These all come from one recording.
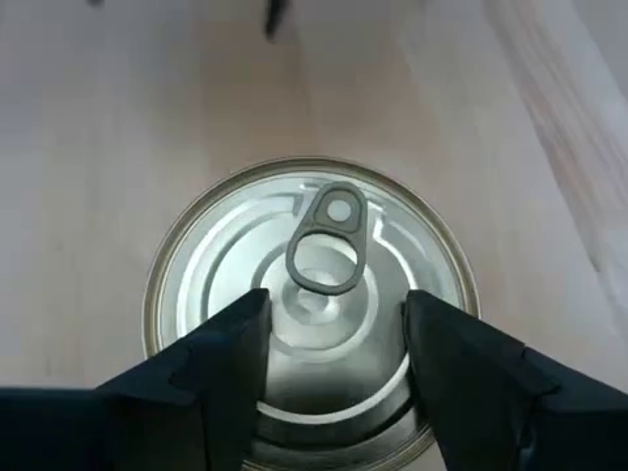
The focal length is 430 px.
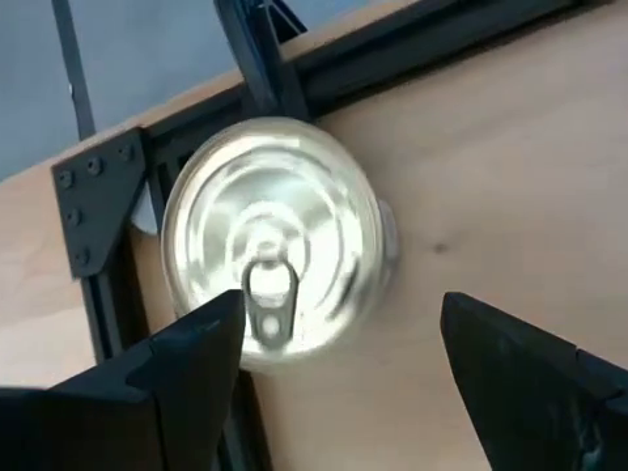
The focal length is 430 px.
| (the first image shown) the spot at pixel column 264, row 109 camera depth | 149mm |
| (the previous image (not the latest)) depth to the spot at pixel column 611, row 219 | 136mm |
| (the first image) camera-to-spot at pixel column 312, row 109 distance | 149mm |
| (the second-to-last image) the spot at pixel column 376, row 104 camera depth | 150mm |
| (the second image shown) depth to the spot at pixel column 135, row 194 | 199mm |
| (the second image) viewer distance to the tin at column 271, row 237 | 149mm |
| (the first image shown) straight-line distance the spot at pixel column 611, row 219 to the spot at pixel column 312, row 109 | 103mm |
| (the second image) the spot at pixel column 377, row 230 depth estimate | 136mm |
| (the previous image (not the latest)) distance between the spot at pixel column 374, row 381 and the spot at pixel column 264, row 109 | 98mm |
